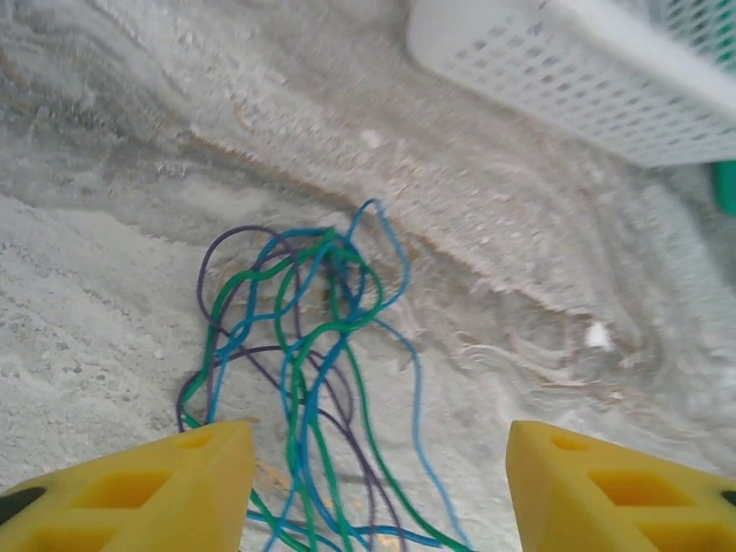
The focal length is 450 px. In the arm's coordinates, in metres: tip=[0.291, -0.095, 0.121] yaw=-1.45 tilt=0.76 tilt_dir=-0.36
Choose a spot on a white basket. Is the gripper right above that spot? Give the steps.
White basket: at (658, 106)
Going straight down, the gripper lands at: (275, 409)
Error right in the image ≈ 0.164 m
Error up in the image ≈ 0.142 m
Image right, in the arm's axes = (cos(yaw), sin(yaw)) = (cos(-1.45), sin(-1.45)) = (0.121, -0.993)
Image up, in the arm's axes = (-sin(yaw), cos(yaw)) = (0.993, 0.121)
Move = error right · image right + error up · image up = 0.164 · (0.121, -0.993) + 0.142 · (0.993, 0.121) = (0.161, -0.146) m
New position = tip + move = (0.291, -0.095) + (0.161, -0.146) = (0.452, -0.241) m
Distance to move = √(0.161² + (-0.146)²) = 0.217 m
Lined up (within 0.02 m)? 0.217 ≥ 0.02, so no
